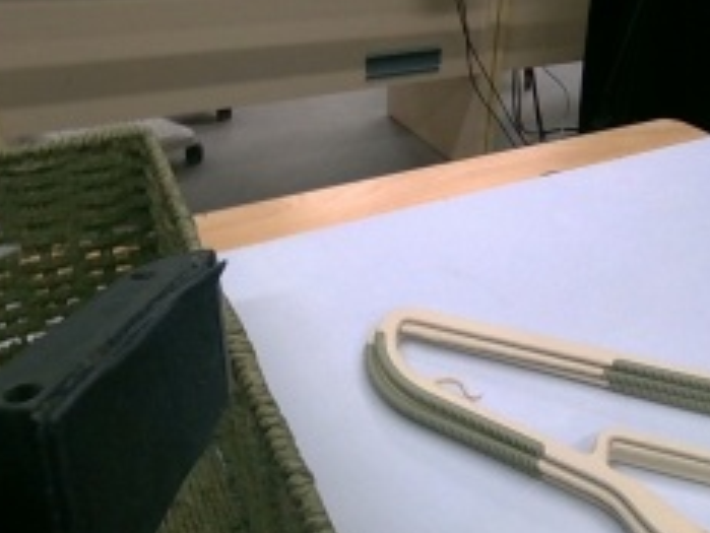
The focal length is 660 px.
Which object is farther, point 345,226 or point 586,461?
point 345,226

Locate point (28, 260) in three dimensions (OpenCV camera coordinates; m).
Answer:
(-0.164, -0.004, 0.365)

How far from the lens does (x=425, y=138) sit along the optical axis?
210.7 cm

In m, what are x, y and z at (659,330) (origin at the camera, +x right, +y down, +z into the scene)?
(0.192, 0.041, 0.396)

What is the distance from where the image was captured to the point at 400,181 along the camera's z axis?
61.3cm

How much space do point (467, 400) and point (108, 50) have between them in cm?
125.7

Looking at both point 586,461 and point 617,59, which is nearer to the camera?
point 586,461

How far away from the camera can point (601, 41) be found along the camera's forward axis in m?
1.442

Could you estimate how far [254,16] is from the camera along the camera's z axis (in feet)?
4.700

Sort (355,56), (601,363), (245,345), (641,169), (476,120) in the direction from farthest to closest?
1. (476,120)
2. (355,56)
3. (641,169)
4. (601,363)
5. (245,345)

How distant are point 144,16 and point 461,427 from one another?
4.151 ft

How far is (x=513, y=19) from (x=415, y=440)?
155.9 centimetres

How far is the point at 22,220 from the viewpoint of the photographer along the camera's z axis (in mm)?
354

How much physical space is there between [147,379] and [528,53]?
1825 millimetres

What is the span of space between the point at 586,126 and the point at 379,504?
1.451m

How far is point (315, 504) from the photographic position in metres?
0.165

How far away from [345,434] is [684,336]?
0.219 metres

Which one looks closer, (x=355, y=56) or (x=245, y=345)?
(x=245, y=345)

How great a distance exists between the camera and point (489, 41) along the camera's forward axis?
5.476 feet

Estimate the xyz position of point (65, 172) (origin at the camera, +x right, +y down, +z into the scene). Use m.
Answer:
(-0.142, -0.047, 0.351)

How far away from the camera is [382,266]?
1.520 ft

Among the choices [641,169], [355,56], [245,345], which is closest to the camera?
[245,345]

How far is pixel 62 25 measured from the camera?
1311 mm
